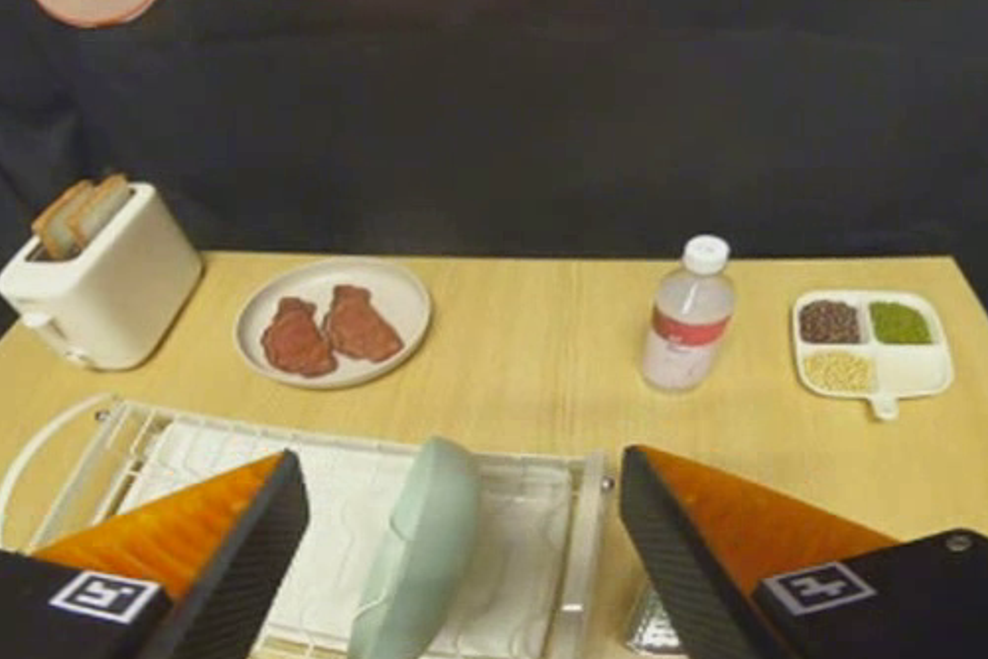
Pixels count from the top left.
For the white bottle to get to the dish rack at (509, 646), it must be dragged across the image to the left.
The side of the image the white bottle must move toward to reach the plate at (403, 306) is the left.
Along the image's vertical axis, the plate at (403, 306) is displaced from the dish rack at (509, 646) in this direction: up.
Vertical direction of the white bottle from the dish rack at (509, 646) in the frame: up
